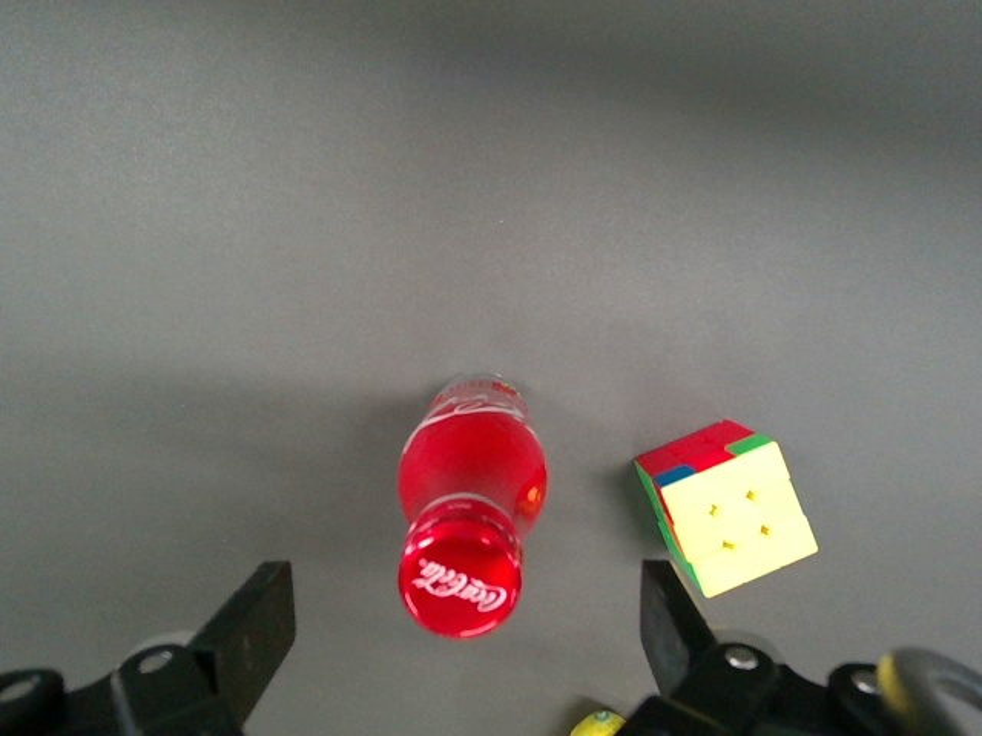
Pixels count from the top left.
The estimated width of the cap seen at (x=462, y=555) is 1 inch.
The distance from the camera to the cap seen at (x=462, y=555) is 5 inches.
